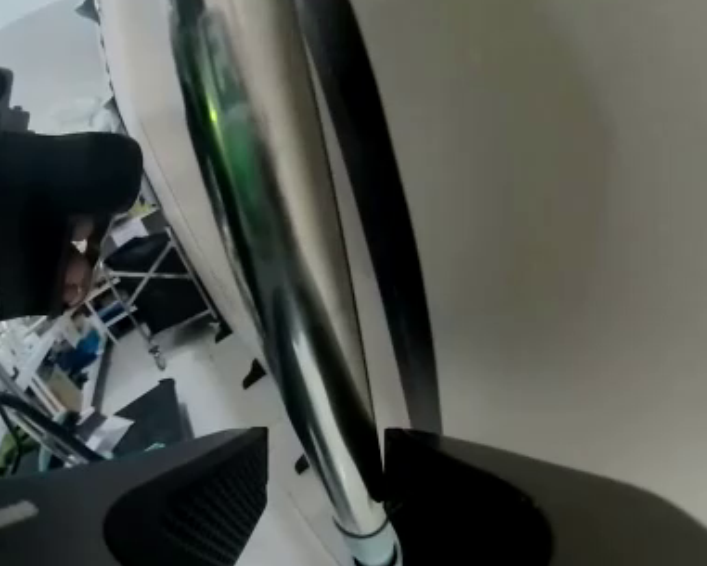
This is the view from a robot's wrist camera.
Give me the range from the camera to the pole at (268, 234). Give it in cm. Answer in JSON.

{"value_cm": 5.5}

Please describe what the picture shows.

The picture shows a tilted close-up view of a shiny metal pole between dark gripper fingers, with a pale surface on the right and a cluttered room in the background on the left.

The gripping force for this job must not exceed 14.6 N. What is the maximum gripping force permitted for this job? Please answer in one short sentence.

The maximum permitted gripping force is 14.6 N.

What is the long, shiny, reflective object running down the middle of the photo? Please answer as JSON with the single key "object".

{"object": "metal pole"}

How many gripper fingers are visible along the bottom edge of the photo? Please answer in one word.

Two

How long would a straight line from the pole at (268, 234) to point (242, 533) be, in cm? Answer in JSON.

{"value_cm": 9.1}

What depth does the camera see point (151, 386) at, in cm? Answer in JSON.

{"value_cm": 145.4}

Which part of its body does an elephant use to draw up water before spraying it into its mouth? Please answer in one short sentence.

An elephant uses its trunk to draw up water.

